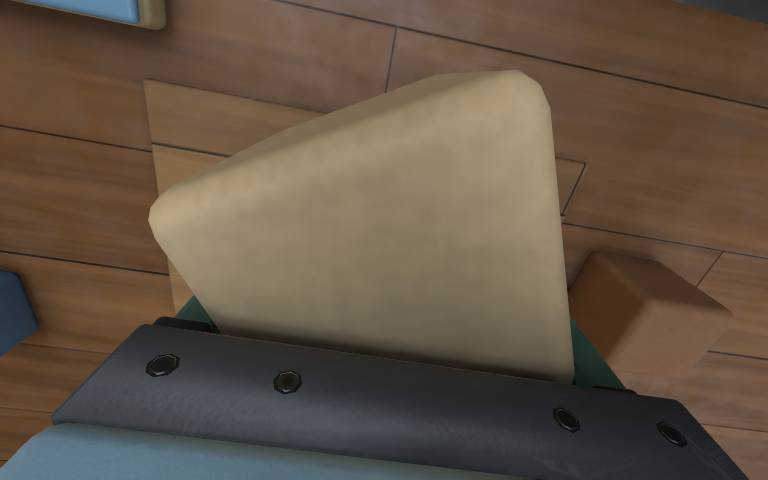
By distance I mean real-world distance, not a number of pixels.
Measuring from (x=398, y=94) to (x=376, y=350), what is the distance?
0.064 m

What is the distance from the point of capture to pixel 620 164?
29.5cm

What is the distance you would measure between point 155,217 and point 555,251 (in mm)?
75

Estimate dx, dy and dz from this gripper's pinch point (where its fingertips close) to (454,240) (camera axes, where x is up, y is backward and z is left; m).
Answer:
(0.006, 0.093, -0.007)

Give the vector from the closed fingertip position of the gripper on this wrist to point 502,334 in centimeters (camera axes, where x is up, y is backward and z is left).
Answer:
(-1.4, 8.3, -2.0)

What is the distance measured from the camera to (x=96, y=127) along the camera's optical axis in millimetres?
277

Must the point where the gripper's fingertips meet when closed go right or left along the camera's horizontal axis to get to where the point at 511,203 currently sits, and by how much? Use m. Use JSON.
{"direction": "right", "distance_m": 0.017}

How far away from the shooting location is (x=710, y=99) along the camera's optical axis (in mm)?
271

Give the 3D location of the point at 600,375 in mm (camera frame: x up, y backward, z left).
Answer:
(-37, -89, -59)

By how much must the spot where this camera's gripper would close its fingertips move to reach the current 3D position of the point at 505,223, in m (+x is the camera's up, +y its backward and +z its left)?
(0.009, 0.094, -0.016)

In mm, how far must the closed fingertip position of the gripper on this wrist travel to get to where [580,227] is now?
256

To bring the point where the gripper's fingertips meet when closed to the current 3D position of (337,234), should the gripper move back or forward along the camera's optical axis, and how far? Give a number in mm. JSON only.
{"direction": "back", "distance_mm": 93}

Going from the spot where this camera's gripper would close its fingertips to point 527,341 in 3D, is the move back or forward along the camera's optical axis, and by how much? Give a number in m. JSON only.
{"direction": "back", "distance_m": 0.082}

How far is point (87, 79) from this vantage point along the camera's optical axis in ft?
0.853

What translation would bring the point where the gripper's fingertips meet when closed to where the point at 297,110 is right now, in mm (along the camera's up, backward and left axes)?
(112, -115, 76)

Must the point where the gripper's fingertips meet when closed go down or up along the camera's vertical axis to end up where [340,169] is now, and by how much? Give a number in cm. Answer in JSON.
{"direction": "up", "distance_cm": 1.8}

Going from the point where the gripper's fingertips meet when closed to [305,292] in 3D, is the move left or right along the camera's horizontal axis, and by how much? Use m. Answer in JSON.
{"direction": "left", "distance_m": 0.021}

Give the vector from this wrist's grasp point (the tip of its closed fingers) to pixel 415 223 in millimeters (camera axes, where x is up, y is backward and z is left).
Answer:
(9, 94, 0)

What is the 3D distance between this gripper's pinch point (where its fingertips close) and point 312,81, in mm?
183

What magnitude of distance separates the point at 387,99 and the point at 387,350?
0.061 metres
